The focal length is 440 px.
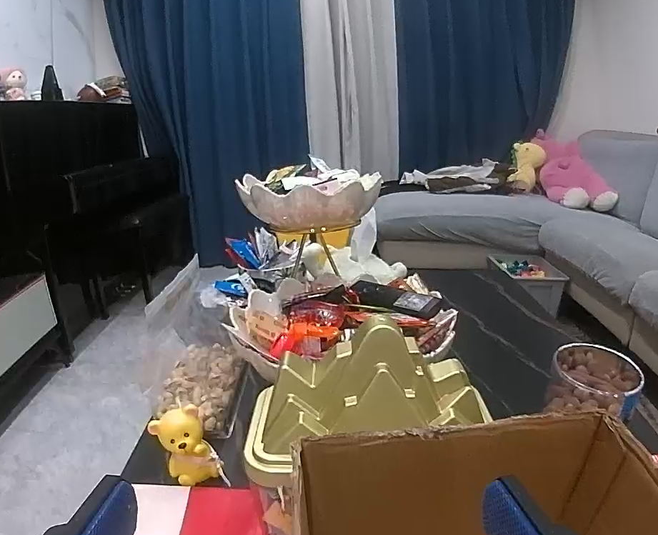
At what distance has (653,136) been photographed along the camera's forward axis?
185.4 centimetres

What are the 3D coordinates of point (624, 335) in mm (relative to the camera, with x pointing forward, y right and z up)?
(1201, 978, -171)

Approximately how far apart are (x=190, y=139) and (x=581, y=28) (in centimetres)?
268.7

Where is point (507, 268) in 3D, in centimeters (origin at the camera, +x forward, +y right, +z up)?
(176.4, 75.5, 1.8)

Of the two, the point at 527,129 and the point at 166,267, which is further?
the point at 527,129

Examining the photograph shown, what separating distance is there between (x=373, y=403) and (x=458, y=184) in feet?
6.35

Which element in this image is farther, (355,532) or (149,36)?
(149,36)

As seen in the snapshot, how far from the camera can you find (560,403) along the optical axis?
1.143ft

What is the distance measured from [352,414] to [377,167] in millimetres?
2451

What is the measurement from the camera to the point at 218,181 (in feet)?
8.36

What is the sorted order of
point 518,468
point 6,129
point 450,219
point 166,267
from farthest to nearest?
point 166,267, point 450,219, point 6,129, point 518,468

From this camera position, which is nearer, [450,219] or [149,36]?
[450,219]

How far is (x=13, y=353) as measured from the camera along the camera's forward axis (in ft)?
3.88

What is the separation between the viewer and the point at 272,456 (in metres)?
0.31

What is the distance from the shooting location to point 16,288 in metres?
1.28

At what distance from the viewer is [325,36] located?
2.36m

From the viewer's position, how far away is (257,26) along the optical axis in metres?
2.33

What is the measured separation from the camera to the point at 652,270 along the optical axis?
1.10 meters

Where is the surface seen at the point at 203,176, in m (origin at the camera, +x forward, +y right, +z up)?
(2.527, -0.737, 0.567)

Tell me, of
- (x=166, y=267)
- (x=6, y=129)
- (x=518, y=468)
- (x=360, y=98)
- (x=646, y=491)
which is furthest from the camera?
(x=360, y=98)

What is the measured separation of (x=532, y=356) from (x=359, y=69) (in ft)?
7.39

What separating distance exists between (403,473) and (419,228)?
168.7cm

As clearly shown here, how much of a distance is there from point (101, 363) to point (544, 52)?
3.01 metres
